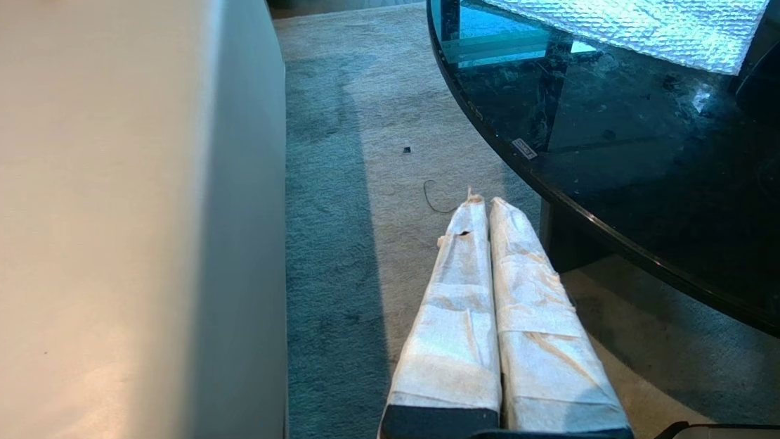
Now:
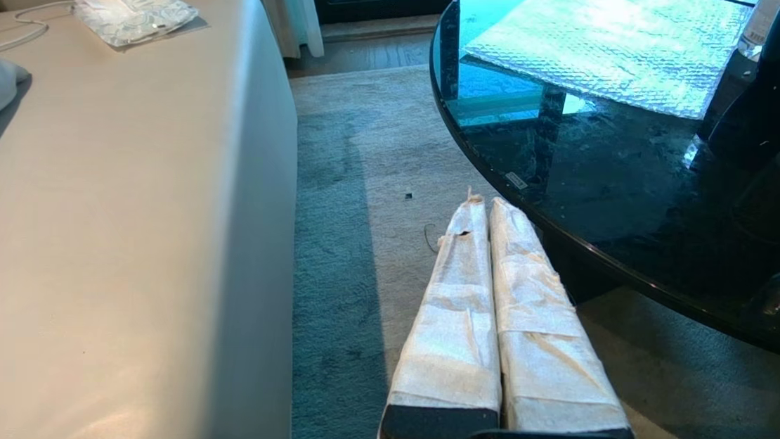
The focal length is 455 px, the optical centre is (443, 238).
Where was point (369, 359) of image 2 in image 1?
[368, 323]
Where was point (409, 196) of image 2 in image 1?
[407, 150]
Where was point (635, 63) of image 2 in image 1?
[661, 6]
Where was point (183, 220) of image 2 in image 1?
[152, 196]
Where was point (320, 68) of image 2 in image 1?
[310, 7]
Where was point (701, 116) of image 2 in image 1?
[736, 71]
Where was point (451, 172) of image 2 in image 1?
[452, 123]
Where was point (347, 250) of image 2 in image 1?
[343, 209]
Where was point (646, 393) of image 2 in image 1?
[650, 358]
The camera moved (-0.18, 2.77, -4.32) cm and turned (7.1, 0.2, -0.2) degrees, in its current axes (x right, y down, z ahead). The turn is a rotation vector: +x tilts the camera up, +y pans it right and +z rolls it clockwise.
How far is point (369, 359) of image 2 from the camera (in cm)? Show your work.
In image 1: (368, 323)
Lens distortion: small
Without the rotation = (368, 323) rotated by (-7.1, -0.2, 0.2) degrees = (364, 383)
Parallax in y = 383 - 359 = 24 px
Pixels from centre = 383 - 238 = 145 px
Depth = (focal length * move down - pixels from centre * move ahead) / parallax = (455 * 2.77 - 145 * (-4.32)) / 24 = (1260.35 - (-626.4)) / 24 = 1886.75 / 24 = 78.6 cm
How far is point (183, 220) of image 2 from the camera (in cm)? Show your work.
In image 1: (152, 196)
Lens distortion: small
Without the rotation = (152, 196) rotated by (-7.1, -0.2, 0.2) degrees = (151, 251)
Parallax in x = 151 - 183 = -32 px
Pixels from centre = 151 - 443 = -292 px
Depth = (focal length * move right - pixels from centre * move ahead) / parallax = (455 * (-0.18) - (-292) * (-4.32)) / (-32) = (-81.9 - 1261.44) / (-32) = -1343.34 / (-32) = 42.0 cm
